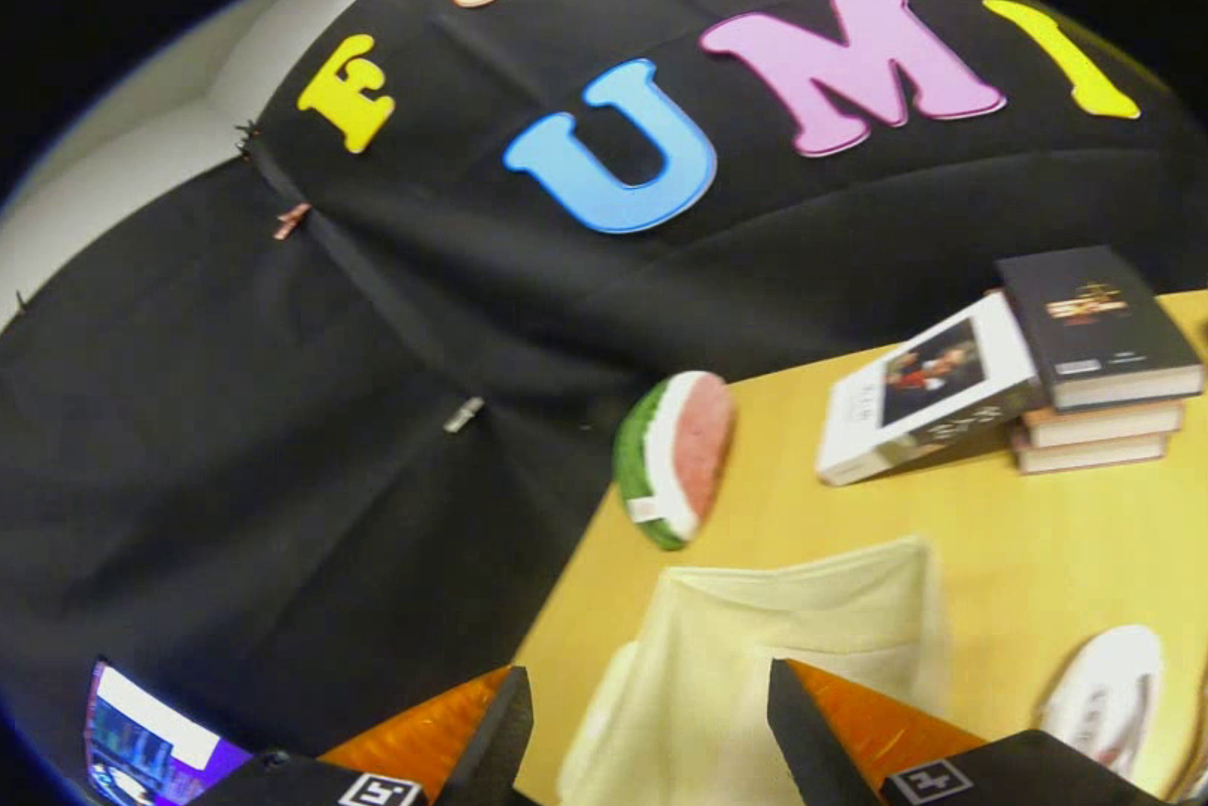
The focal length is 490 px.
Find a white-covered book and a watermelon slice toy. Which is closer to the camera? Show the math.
White-covered book: at (925, 389), depth ≈ 43.4 cm
Watermelon slice toy: at (676, 456), depth ≈ 58.1 cm
Depths: 43.4 < 58.1
Closer to the camera: white-covered book
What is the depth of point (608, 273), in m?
0.739
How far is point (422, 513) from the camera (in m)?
0.789
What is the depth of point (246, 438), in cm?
58.8
